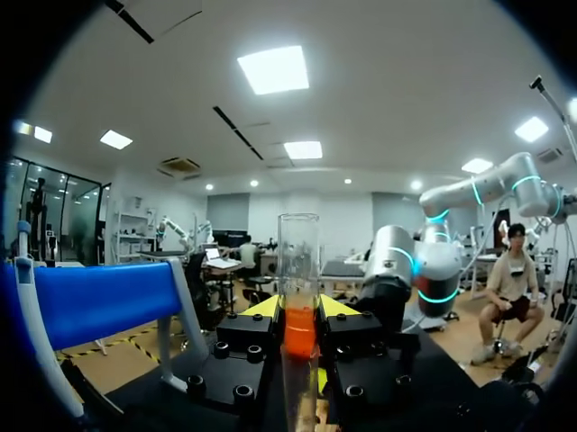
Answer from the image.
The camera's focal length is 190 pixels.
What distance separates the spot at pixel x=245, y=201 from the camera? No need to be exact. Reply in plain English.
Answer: I'd estimate 5.7 m.
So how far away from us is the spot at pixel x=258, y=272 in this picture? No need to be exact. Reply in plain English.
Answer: The camera is 4.4 m from the spot at pixel x=258, y=272.
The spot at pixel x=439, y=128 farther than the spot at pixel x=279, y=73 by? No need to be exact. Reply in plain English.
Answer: Around 0.5 m deeper.
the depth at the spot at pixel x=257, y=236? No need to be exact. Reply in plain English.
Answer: Approximately 5.5 m.
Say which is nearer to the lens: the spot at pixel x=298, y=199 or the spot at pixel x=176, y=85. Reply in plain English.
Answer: The spot at pixel x=176, y=85 is in front.
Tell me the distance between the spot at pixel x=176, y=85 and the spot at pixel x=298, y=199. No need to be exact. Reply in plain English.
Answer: Best guess: 4.3 m.
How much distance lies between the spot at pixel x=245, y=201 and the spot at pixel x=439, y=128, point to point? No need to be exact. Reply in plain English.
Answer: About 5.2 m.
